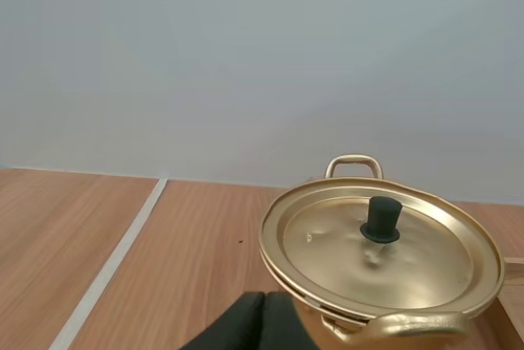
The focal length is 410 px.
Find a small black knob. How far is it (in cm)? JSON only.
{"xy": [379, 230], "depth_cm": 27.4}
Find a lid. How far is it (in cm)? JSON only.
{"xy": [369, 248], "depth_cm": 26.6}
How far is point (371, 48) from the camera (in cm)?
41.1
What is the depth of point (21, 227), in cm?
37.6
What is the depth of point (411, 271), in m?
0.253
